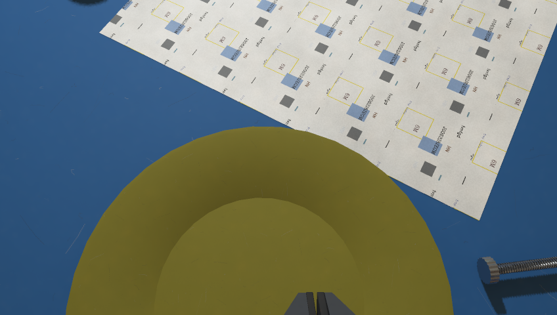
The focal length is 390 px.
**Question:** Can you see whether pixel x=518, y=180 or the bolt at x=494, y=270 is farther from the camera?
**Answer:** pixel x=518, y=180

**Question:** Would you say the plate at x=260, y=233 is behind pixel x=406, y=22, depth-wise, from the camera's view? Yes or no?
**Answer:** no

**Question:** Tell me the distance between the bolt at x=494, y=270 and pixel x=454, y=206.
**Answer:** about 4.2 centimetres

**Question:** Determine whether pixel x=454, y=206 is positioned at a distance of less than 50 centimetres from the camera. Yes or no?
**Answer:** yes

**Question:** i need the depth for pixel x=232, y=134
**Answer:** about 24.4 centimetres

